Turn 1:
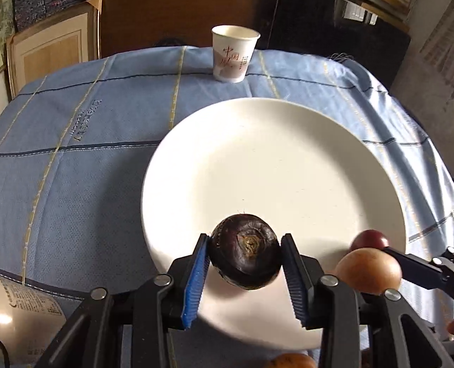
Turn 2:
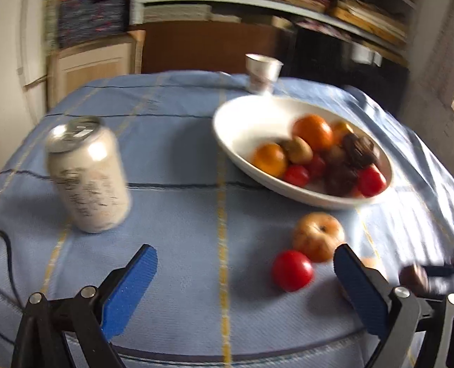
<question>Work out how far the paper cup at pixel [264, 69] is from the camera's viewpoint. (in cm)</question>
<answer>About 40.9 cm.</answer>
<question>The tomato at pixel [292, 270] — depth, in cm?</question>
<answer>About 13.8 cm.</answer>
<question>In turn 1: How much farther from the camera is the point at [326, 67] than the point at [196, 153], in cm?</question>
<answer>About 20.4 cm.</answer>
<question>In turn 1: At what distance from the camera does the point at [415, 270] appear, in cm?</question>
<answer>About 9.5 cm.</answer>
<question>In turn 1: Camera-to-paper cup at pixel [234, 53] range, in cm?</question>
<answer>About 27.5 cm.</answer>
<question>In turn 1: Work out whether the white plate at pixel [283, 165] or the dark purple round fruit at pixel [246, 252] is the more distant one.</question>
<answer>The white plate.</answer>
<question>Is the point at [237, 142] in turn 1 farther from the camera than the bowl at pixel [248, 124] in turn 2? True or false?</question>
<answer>False.</answer>
